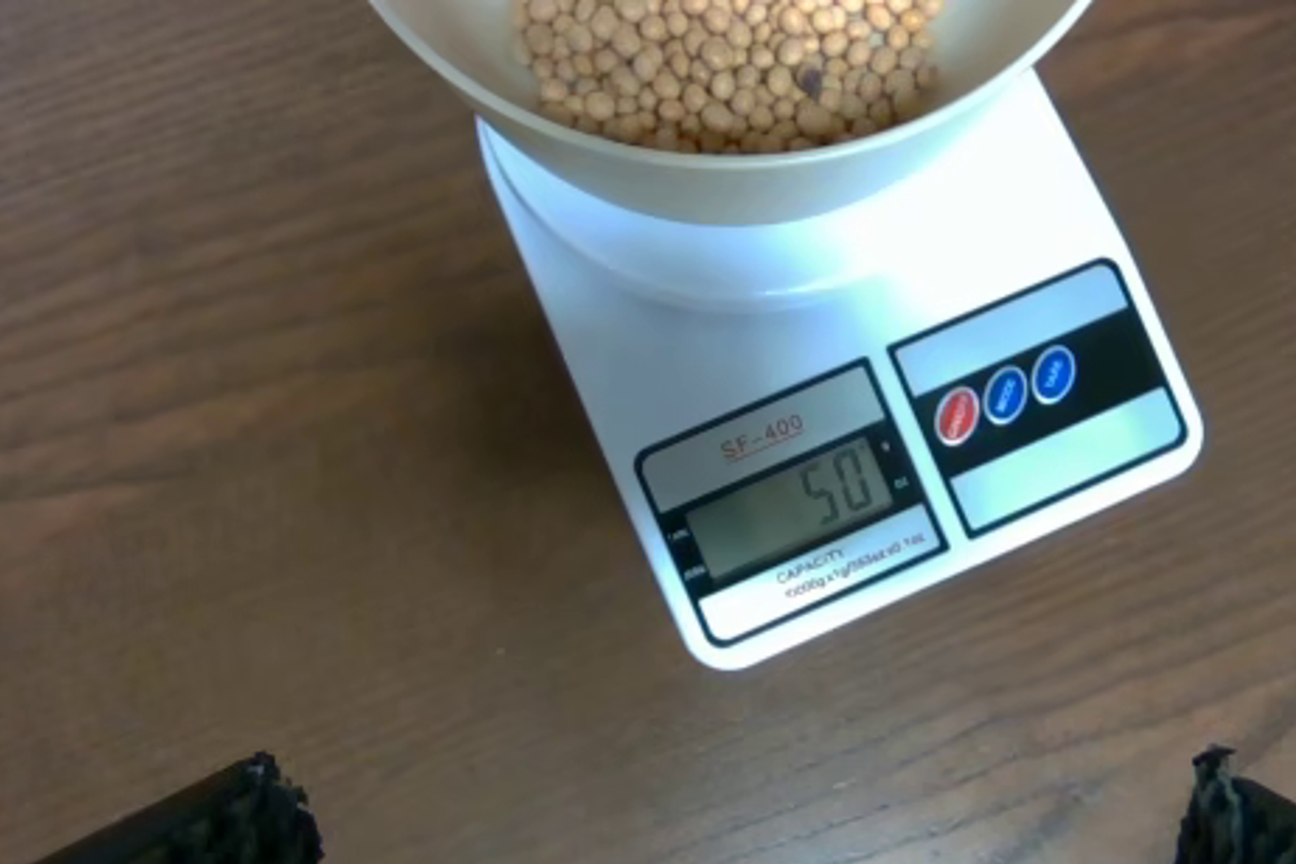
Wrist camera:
Is the display narrow enough to fit in a gripper that opens to 40 millimeters?
(1) No (2) Yes
2
If the white scale near column 885, row 382 were slid to the bowl near column 758, row 197, which way would it move in the image, down or up?
(1) down (2) up
2
Select up or down. In the frame, which way is the bowl near column 758, row 197 from the display?
(1) down (2) up
2
